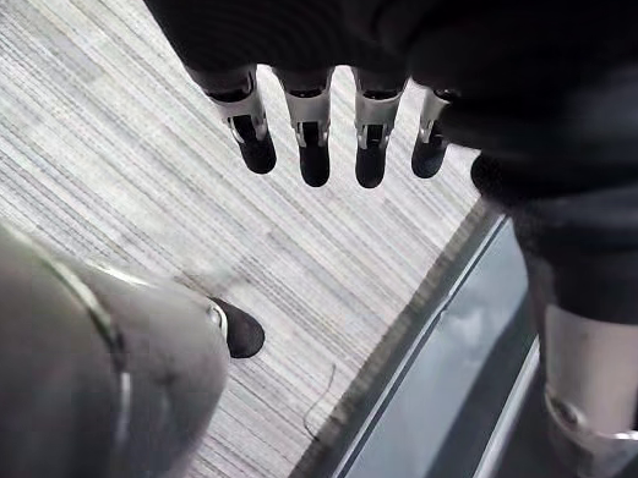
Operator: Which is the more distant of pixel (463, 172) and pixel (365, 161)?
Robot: pixel (463, 172)
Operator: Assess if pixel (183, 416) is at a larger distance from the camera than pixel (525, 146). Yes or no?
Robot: yes
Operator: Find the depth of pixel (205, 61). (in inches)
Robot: about 3.9 inches
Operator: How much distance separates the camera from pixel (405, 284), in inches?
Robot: about 25.6 inches
